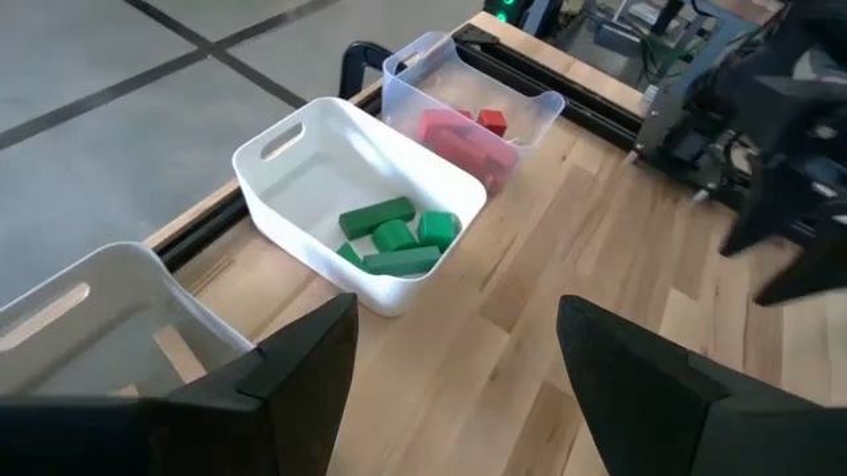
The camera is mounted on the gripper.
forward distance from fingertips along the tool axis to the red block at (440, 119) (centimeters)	39.7
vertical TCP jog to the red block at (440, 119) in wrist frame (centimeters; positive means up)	2.1
